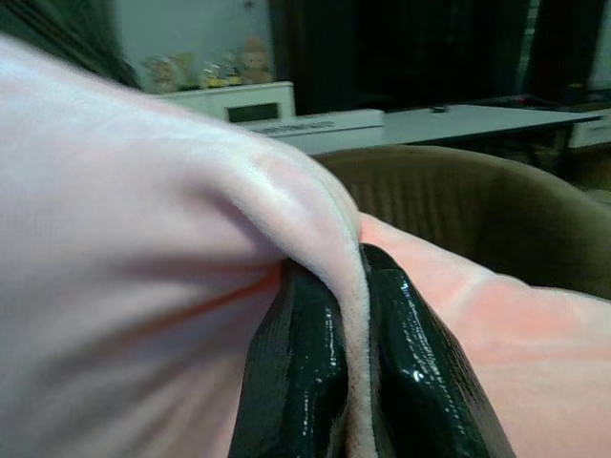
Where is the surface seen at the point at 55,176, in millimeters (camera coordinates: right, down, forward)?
(-55, -11, 86)

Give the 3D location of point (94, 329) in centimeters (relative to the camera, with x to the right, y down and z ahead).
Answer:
(-4.6, 2.3, 8.6)

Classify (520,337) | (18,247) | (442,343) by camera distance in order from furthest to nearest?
(520,337), (18,247), (442,343)

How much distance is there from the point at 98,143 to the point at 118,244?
0.026m

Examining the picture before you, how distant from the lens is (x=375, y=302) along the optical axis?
6.6cm

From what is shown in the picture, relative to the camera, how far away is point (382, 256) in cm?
7.5

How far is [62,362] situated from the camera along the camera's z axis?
0.282 feet

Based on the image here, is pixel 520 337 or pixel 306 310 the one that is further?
pixel 520 337

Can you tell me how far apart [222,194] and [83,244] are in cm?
3.2

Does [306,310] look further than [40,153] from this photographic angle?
No

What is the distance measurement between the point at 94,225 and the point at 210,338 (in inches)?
1.47

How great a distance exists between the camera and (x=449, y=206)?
0.856 m

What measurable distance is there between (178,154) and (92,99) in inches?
1.39

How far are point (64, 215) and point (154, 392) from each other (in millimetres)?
47

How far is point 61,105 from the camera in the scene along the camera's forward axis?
0.320ft

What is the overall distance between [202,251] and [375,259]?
0.121 feet

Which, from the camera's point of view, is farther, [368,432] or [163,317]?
[163,317]

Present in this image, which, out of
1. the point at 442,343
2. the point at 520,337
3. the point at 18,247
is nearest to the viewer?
the point at 442,343

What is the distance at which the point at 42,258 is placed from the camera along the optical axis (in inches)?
3.22

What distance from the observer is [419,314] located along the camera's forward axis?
6.4cm

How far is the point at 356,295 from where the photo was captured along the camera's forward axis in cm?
6.8

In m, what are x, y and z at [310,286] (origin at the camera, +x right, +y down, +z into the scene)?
(0.001, 0.011, 0.068)

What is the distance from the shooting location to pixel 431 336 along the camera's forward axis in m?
0.062
